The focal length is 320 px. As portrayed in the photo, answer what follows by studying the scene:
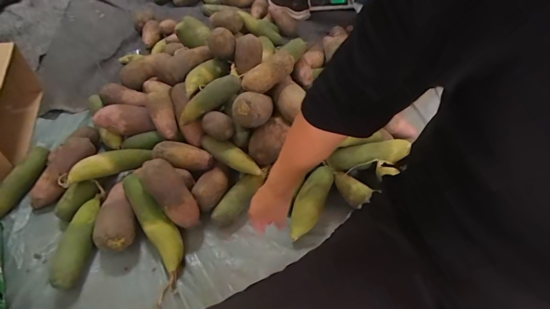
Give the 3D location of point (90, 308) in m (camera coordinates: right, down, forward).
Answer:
(-0.329, 0.274, 0.576)

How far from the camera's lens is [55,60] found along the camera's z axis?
3.772 ft

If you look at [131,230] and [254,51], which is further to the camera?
[254,51]

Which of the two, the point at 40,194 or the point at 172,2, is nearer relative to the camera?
the point at 40,194

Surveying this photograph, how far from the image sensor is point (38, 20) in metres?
1.298

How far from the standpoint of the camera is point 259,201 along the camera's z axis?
1.780ft

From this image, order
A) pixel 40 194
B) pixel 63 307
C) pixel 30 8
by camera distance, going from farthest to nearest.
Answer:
pixel 30 8
pixel 40 194
pixel 63 307

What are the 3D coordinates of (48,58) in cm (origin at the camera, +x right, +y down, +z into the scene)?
(-80.4, -34.3, 115.2)

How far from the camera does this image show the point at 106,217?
0.654m

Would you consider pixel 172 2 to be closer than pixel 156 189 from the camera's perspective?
No

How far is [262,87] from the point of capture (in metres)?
0.778

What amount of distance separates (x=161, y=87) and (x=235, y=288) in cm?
55.7

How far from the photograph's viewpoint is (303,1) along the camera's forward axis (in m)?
1.457

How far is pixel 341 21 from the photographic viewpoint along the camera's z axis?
1534 millimetres

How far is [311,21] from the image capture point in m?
1.464

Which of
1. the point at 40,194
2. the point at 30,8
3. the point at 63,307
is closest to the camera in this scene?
the point at 63,307

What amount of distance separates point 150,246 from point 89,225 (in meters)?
0.129

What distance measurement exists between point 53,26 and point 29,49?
129 millimetres

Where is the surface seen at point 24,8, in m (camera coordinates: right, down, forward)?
(-1.077, -0.629, 1.395)

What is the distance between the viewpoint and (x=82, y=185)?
2.363 feet

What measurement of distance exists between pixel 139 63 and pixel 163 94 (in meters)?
0.244

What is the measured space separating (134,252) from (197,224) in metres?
0.138

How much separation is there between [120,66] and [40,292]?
79.0 centimetres
